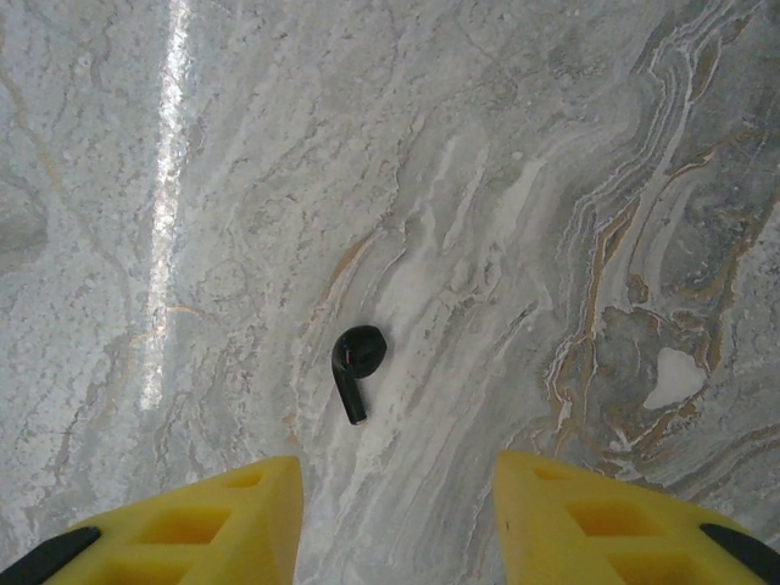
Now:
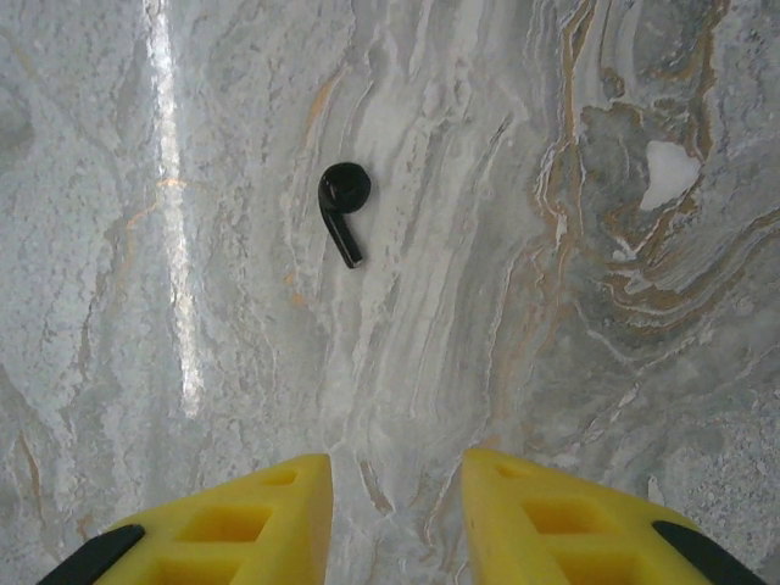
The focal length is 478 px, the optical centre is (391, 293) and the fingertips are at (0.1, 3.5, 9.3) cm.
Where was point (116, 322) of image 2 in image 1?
[101, 433]
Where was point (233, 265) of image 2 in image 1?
[233, 397]
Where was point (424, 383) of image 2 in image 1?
[406, 534]
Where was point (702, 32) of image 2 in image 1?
[728, 258]
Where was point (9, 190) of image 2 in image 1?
[10, 290]
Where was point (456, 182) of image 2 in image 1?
[471, 356]
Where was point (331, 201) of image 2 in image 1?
[344, 364]
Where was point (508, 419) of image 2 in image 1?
[482, 579]
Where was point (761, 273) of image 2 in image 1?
[745, 481]
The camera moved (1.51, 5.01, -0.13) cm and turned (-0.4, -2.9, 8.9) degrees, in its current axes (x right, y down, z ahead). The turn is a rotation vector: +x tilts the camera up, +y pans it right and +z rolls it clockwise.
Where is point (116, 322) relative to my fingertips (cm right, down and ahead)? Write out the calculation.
In image 1: (101, 433)
Lens distortion: small
Corrected for the turn = (101, 433) rotated by (0.4, 2.9, -8.9) degrees = (157, 466)
Parallax in y = 466 − 322 = 144 px
Pixels from centre = 466 − 293 = 173 px
Depth = (focal length × move down − pixels from centre × move ahead) / parallax = (478 × 5.01 − 173 × (-0.13)) / 144 = (2394.78 − (-22.49)) / 144 = 2417.27 / 144 = 16.8 cm
Right of the camera = (x − centre x) × depth / focal length = (116 − 391) × 16.8 / 478 = -9.7 cm
Down from the camera = (y − centre y) × depth / focal length = (322 − 293) × 16.8 / 478 = 1.0 cm
Offset = (right, down, depth) − fingertips = (-9.7, 1.0, 16.8) − (0.1, 3.5, 9.3) = (-9.8, -2.5, 7.5) cm
Between the fingers? no
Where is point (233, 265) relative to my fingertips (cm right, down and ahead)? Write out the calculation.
In image 1: (233, 397)
Lens distortion: small
Corrected for the turn = (233, 397) rotated by (0.4, 2.9, -8.9) degrees = (277, 413)
Parallax in y = 413 − 265 = 148 px
Pixels from centre = 413 − 293 = 120 px
Depth = (focal length × move down − pixels from centre × move ahead) / parallax = (478 × 5.01 − 120 × (-0.13)) / 148 = (2394.78 − (-15.6)) / 148 = 2410.38 / 148 = 16.3 cm
Right of the camera = (x − centre x) × depth / focal length = (233 − 391) × 16.3 / 478 = -5.4 cm
Down from the camera = (y − centre y) × depth / focal length = (265 − 293) × 16.3 / 478 = -1.0 cm
Offset = (right, down, depth) − fingertips = (-5.4, -1.0, 16.3) − (0.1, 3.5, 9.3) = (-5.5, -4.5, 7.0) cm
Between the fingers? no
